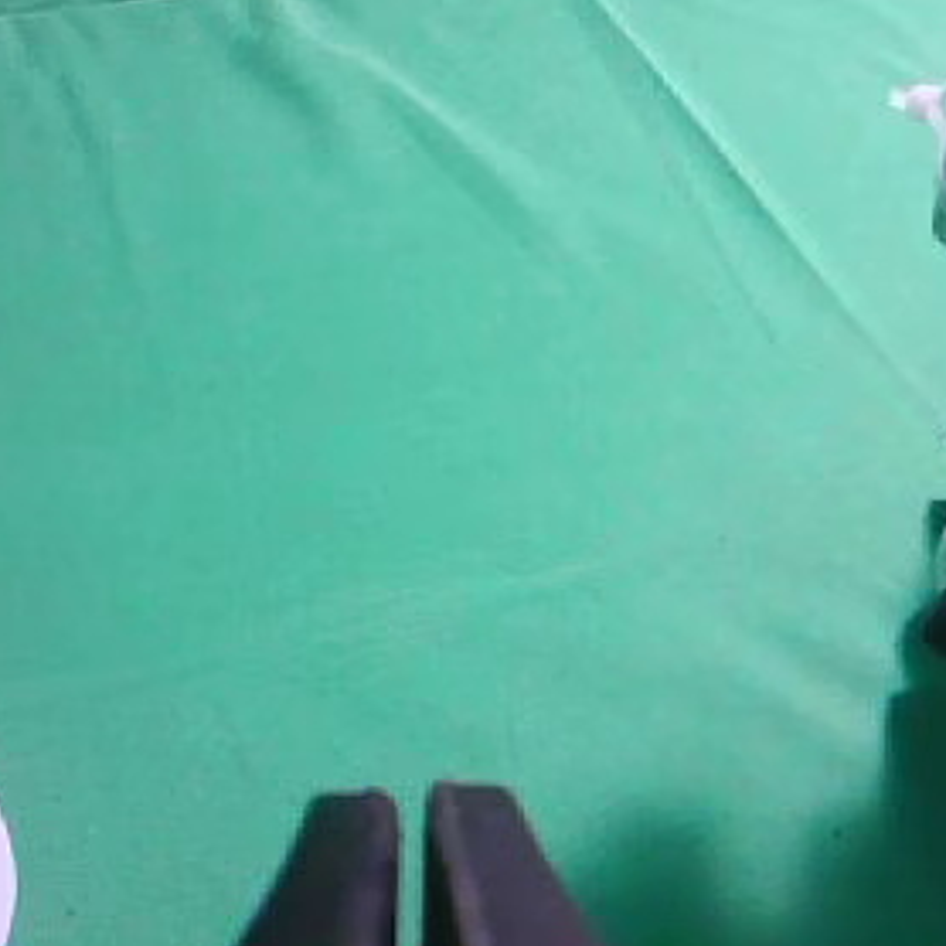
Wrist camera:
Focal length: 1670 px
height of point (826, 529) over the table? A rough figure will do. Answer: 0 cm.
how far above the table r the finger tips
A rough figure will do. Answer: 24 cm.
